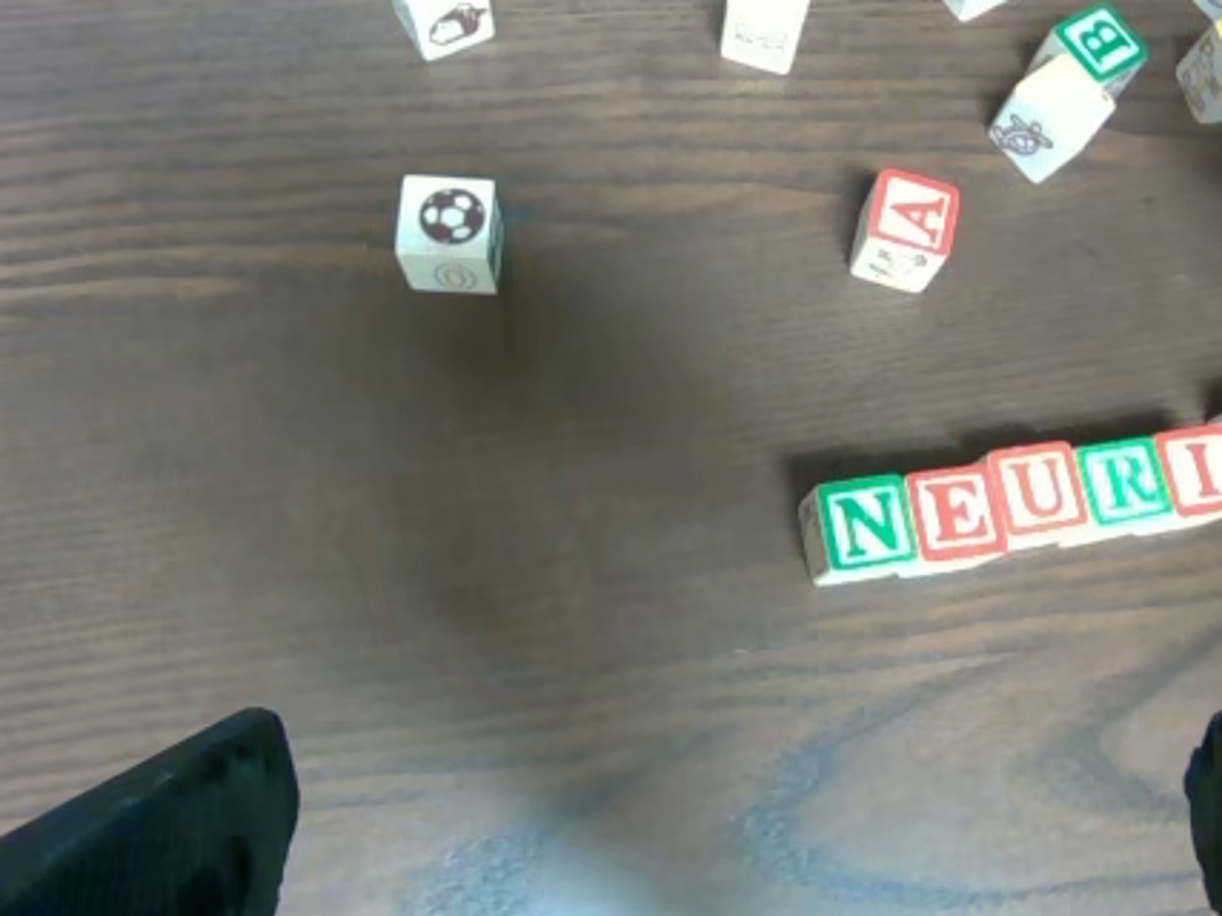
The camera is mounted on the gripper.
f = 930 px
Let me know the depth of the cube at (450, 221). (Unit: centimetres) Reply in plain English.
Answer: The distance from the camera to the cube at (450, 221) is 31 cm.
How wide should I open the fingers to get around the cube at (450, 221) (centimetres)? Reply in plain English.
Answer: The width across the cube at (450, 221) works out to 3 cm.
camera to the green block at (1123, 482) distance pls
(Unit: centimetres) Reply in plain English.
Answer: Measured from the camera, the green block at (1123, 482) is 31 cm away.
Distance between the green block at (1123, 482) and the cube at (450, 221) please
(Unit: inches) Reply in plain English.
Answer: The segment joining the green block at (1123, 482) and the cube at (450, 221) has a length of 9 in.
